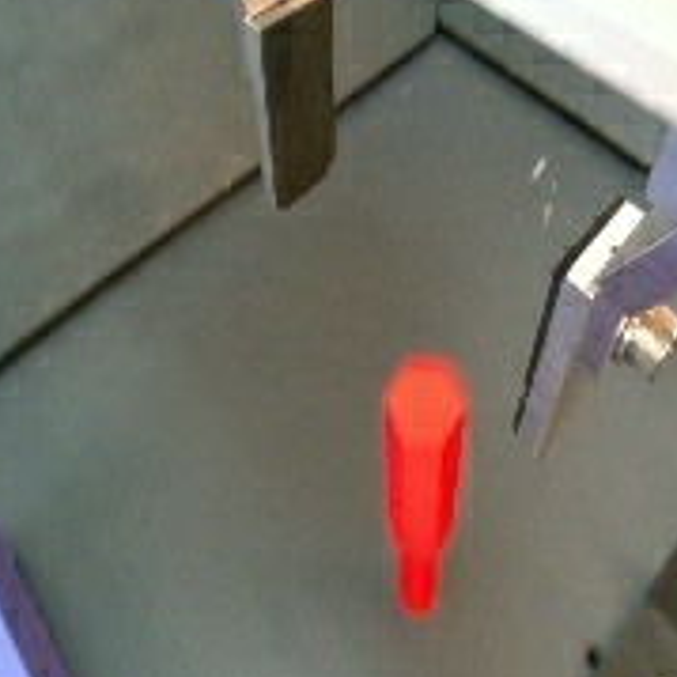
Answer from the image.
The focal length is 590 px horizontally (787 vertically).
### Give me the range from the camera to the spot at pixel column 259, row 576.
~0.246 m

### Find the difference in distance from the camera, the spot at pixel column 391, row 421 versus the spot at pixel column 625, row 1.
~0.094 m

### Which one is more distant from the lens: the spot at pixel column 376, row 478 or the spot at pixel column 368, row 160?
the spot at pixel column 368, row 160

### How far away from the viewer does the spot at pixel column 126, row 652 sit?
~0.234 m

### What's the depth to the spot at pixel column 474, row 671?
~0.219 m

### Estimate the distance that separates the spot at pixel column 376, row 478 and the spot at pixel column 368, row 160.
~0.170 m

